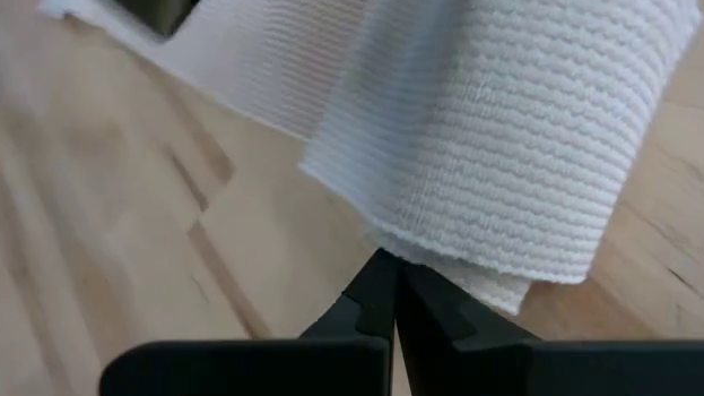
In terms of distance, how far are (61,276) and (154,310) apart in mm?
83

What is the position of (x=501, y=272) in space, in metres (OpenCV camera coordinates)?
(0.037, 0.019, 0.090)

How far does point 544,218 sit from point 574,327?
4.3cm

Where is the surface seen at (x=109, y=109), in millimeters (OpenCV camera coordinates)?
(-143, -52, 217)

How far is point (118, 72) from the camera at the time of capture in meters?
0.217

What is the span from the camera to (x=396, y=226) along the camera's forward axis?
9.7cm

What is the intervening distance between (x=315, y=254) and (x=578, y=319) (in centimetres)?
9.3

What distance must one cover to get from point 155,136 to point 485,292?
0.599ft

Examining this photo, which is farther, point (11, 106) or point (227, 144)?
point (11, 106)

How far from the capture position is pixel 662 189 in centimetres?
10.2

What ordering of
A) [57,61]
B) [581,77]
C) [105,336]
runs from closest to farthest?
[581,77], [105,336], [57,61]

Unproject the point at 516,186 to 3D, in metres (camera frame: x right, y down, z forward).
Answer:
(0.040, -0.003, 0.088)

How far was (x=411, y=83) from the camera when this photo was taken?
0.105 meters

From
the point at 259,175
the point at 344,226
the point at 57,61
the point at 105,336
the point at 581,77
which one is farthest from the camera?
the point at 57,61

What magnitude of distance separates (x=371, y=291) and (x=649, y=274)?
0.277ft

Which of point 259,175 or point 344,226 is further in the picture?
point 259,175

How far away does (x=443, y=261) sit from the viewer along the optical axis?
9.4 cm

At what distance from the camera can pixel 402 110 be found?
105 mm

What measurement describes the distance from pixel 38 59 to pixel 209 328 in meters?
0.235

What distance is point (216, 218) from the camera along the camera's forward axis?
172 mm

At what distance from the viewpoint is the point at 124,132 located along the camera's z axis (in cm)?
20.8

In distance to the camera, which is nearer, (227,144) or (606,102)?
(606,102)

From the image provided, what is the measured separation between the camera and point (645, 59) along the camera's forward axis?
88mm
